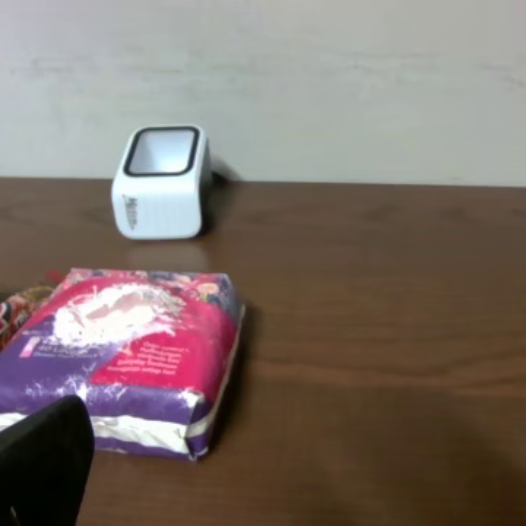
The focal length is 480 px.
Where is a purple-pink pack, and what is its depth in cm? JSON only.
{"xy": [127, 341], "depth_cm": 27.1}
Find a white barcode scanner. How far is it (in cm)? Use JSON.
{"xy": [164, 174], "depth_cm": 47.7}
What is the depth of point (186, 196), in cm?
46.9
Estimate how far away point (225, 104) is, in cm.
57.8
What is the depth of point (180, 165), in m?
0.491
